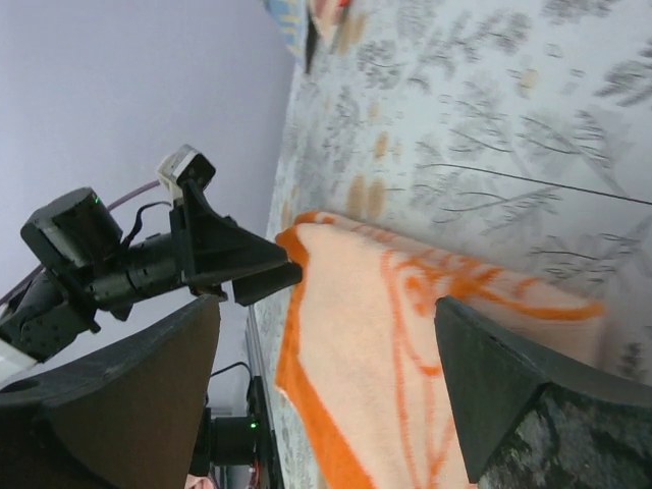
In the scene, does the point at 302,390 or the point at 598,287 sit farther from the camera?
the point at 302,390

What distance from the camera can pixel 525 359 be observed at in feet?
0.291

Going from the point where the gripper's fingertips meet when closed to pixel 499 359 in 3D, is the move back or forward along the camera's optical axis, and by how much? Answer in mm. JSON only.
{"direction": "back", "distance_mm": 58}

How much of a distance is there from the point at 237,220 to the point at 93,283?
0.371 meters

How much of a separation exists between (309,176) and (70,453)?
46.6 cm

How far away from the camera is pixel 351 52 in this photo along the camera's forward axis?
41.0 centimetres

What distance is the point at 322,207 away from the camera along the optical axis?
1.486ft

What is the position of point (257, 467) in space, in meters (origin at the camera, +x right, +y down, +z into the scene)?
(-0.090, 0.291, 0.571)

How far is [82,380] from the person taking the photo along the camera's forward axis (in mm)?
76

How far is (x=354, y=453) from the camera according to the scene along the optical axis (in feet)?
0.857

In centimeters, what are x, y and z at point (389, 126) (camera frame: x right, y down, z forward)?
(4.5, -8.2, 31.0)

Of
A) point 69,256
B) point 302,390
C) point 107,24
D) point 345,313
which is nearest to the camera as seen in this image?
point 345,313

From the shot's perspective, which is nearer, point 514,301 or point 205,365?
point 205,365

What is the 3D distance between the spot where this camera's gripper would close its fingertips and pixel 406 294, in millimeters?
80

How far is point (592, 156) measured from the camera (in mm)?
147

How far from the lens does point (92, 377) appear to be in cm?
7.8

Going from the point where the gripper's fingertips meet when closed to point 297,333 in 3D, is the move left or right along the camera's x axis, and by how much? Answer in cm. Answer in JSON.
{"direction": "left", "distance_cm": 2.5}

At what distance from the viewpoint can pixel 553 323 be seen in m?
0.145

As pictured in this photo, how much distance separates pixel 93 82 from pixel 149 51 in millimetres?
94

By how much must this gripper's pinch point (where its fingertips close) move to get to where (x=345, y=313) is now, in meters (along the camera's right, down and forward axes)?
(0.013, 0.027, 0.145)

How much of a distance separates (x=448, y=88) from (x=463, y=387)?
176 millimetres

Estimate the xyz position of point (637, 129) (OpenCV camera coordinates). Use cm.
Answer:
(9.5, -3.5, 13.3)

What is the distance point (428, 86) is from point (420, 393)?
0.571ft

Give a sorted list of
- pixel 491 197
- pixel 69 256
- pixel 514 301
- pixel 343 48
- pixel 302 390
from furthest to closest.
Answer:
1. pixel 343 48
2. pixel 69 256
3. pixel 302 390
4. pixel 491 197
5. pixel 514 301

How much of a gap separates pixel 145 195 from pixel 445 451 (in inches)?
26.19

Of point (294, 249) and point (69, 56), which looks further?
point (69, 56)

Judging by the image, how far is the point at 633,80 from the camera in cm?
13.6
